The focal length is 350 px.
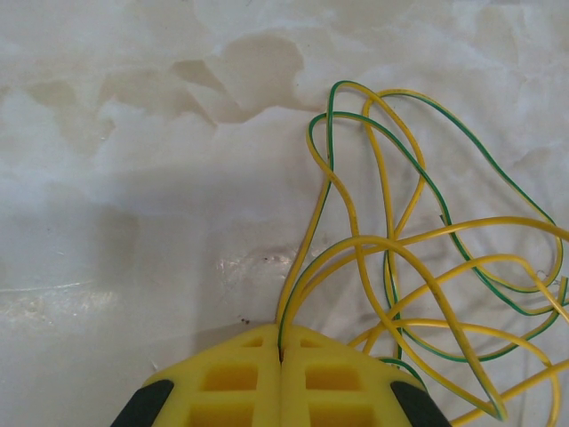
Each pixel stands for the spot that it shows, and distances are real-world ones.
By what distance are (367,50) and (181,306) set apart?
3.99 inches

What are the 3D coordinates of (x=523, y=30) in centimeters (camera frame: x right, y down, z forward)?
(10.2, -7.7, 14.4)

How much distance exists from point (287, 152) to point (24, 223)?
0.230 ft

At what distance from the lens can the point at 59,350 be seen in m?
0.081

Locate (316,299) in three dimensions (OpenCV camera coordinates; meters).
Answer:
(0.011, 0.024, 0.101)

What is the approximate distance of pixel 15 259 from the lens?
0.081 metres

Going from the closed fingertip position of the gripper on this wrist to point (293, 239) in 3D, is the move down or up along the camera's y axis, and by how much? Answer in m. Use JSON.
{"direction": "up", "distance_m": 0.028}

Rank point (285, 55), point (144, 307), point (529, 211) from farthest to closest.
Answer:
point (529, 211), point (285, 55), point (144, 307)

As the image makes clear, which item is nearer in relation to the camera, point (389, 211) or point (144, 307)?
point (144, 307)

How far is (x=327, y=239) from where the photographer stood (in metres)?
0.105

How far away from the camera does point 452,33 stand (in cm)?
13.2

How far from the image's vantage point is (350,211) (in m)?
0.108

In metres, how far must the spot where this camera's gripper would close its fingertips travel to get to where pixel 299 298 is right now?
0.013

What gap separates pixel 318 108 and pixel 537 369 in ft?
0.390

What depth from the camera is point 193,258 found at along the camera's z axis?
93mm

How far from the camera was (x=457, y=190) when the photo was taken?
122 millimetres

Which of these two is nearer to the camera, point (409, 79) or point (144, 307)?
point (144, 307)

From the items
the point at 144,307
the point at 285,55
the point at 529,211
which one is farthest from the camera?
the point at 529,211

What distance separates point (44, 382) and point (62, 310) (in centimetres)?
1.6

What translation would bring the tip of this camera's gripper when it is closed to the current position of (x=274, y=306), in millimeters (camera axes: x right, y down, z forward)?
(-2, -9, 4)

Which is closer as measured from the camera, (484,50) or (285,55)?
(285,55)

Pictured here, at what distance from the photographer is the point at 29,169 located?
0.084 meters

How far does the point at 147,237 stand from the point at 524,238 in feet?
0.431

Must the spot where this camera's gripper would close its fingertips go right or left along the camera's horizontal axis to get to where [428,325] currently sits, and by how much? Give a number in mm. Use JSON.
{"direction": "right", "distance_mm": 46}

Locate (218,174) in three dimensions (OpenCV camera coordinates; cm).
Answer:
(-1.7, -1.2, 9.8)

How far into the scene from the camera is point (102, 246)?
87 millimetres

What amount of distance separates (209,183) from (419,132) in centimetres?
7.5
